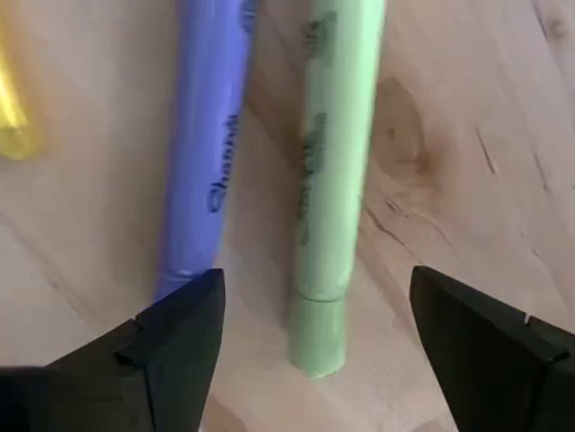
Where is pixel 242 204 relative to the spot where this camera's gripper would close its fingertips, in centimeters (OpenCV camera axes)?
(-2.3, -2.2, 0.6)

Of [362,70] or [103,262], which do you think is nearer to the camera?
[362,70]

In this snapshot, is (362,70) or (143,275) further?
(143,275)

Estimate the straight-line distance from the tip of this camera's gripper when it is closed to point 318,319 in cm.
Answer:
1.1

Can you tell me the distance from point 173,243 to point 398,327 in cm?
7.9

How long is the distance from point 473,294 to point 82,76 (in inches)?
4.41

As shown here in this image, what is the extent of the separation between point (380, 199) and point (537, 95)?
53mm

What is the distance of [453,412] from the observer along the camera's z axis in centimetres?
8.6

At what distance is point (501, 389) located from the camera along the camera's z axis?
2.72 inches

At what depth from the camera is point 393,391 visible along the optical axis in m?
0.14

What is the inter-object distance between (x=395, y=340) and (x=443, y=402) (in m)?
0.03

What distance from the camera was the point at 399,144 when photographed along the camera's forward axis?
0.367ft

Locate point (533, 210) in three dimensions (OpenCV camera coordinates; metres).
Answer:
(0.076, -0.002, 0.120)

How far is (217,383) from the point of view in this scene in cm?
13.5

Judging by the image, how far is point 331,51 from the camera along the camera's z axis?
89mm

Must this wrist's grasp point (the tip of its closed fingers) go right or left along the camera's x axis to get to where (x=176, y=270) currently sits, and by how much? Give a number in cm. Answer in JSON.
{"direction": "left", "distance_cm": 4.0}

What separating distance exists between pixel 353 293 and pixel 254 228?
1.53 inches

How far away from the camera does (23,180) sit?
11.1 cm

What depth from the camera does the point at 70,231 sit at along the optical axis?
116mm

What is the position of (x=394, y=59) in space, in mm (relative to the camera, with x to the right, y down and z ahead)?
(29, -42, 105)

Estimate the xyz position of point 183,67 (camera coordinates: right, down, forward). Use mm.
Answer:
(-25, -35, 92)

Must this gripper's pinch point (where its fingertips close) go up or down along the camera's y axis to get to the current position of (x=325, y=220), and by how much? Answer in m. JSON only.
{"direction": "up", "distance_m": 0.017}

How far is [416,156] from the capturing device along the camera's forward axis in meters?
0.11

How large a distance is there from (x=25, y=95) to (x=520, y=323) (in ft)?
0.42
